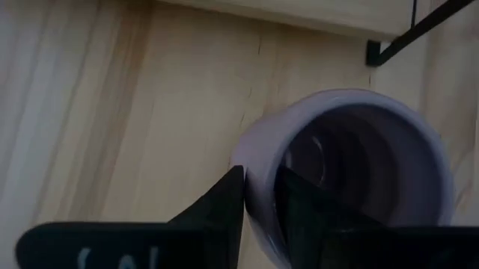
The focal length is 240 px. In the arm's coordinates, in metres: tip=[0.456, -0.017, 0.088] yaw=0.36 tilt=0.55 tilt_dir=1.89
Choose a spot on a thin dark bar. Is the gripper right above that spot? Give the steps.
Thin dark bar: pixel (376, 58)
Spot straight below the gripper: (263, 179)
Offset right in the picture ≈ 0.106 m
Offset up in the picture ≈ 0.103 m
Picture right, in the arm's axes = (cos(yaw), sin(yaw)) = (cos(0.36), sin(0.36)) = (0.936, 0.352)
Picture up, in the arm's axes = (-sin(yaw), cos(yaw)) = (-0.352, 0.936)
Move = offset right * picture right + offset up * picture up = 0.106 * (0.936, 0.352) + 0.103 * (-0.352, 0.936) = (0.063, 0.134) m
Goal = tip + move = (0.456, -0.017) + (0.063, 0.134) = (0.519, 0.117) m
Distance to move = sqrt(0.063^2 + 0.134^2) = 0.148 m
Lined up (within 0.02 m)? 0.148 >= 0.02, so no
